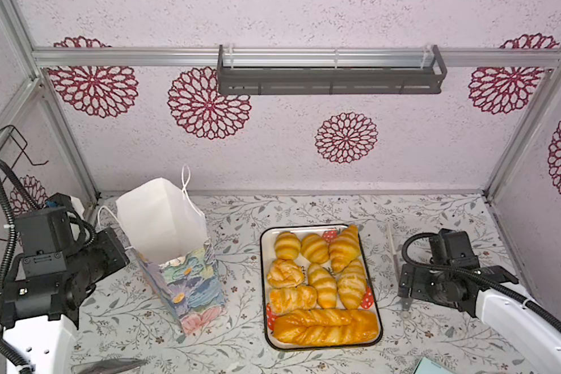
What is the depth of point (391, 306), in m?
1.011
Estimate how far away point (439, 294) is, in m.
0.737
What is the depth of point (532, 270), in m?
1.119
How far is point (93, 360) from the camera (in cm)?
92.4
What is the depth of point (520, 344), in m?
0.546
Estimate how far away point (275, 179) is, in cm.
126.0
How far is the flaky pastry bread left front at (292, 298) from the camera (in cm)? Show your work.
Opposite edges: (267, 302), (318, 293)
Physical size ~ 11.6 cm
Apparent size = sqrt((318 - 267)**2 + (302 - 293)**2) = 52 px
Focal length ~ 420 px
Distance = focal length * physical size / apparent size = 420 * 11.6 / 52 = 93.7 cm
